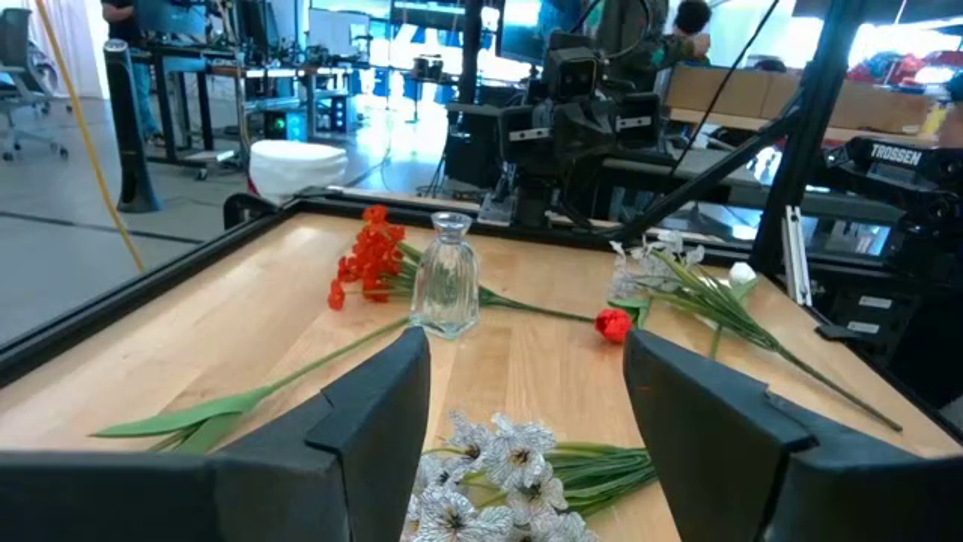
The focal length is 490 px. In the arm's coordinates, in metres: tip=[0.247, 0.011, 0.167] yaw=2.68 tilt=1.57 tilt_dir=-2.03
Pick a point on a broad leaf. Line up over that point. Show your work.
Broad leaf: at (161, 423)
Where the gripper would land: below the picture
Error right in the picture ~ -0.198 m
Error up in the picture ~ 0.151 m
Picture right, in the arm's axes = (cos(yaw), sin(yaw)) = (cos(2.68), sin(2.68)) = (-0.895, 0.445)
Picture up, in the arm's axes = (-sin(yaw), cos(yaw)) = (-0.445, -0.895)
Move = error right * picture right + error up * picture up = -0.198 * (-0.895, 0.445) + 0.151 * (-0.445, -0.895) = (0.110, -0.223) m
Target = tip + move = (0.247, 0.011) + (0.110, -0.223) = (0.357, -0.212) m
Length of the move = sqrt(0.110**2 + (-0.223)**2) = 0.249 m
Lined up before the move (within 0.02 m)? 0.249 >= 0.02, so no
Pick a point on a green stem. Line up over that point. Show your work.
Green stem: at (339, 353)
Where the gripper would land: below the picture
Error right in the picture ~ -0.125 m
Error up in the picture ~ 0.280 m
Picture right, in the arm's axes = (cos(yaw), sin(yaw)) = (cos(2.68), sin(2.68)) = (-0.895, 0.445)
Picture up, in the arm's axes = (-sin(yaw), cos(yaw)) = (-0.445, -0.895)
Move = error right * picture right + error up * picture up = -0.125 * (-0.895, 0.445) + 0.280 * (-0.445, -0.895) = (-0.013, -0.306) m
Target = tip + move = (0.247, 0.011) + (-0.013, -0.306) = (0.234, -0.295) m
Length of the move = sqrt((-0.013)**2 + (-0.306)**2) = 0.306 m
Lined up before the move (within 0.02 m)? 0.306 >= 0.02, so no
